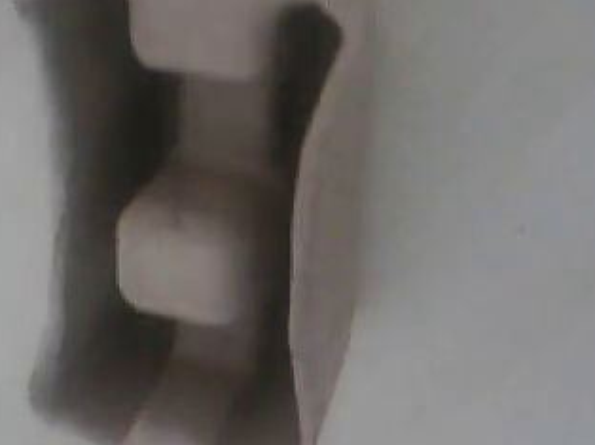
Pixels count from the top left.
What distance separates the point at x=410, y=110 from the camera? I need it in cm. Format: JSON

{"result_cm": 20.6}

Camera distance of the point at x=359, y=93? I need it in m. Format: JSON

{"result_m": 0.200}

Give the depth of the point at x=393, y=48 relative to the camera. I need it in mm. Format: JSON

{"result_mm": 203}

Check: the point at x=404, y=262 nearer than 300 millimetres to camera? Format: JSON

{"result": true}

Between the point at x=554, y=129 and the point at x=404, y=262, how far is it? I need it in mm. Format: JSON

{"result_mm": 46}

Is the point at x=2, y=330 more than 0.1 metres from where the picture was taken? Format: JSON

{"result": true}

